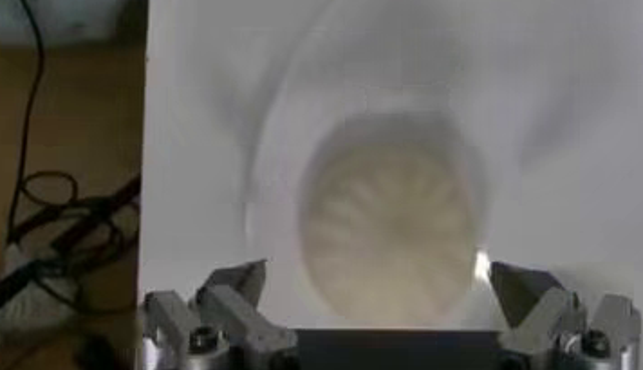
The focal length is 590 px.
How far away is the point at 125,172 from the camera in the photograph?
1041 mm

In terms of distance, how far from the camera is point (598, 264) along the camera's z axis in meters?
0.285

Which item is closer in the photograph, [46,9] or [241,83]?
[241,83]

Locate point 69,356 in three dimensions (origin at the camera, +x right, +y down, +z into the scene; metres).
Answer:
(-0.442, 0.299, 1.091)

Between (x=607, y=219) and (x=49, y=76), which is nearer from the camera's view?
(x=607, y=219)

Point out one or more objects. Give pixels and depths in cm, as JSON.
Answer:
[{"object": "baozi", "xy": [391, 215], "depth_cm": 24.0}]

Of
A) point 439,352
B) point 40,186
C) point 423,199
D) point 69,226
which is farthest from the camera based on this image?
point 40,186

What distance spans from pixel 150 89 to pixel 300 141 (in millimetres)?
83

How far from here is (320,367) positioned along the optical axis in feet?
0.513

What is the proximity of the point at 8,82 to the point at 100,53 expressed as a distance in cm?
18.4

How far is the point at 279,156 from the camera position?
10.75 inches

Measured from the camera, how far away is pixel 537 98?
276 mm

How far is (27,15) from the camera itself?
840 mm

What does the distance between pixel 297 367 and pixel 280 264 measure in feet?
0.418

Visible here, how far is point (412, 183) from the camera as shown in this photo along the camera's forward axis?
248 millimetres

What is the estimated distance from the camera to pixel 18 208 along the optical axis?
909 mm

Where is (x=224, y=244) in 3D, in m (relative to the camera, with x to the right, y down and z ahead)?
(-0.047, 0.029, 0.300)

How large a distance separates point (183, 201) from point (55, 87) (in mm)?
850
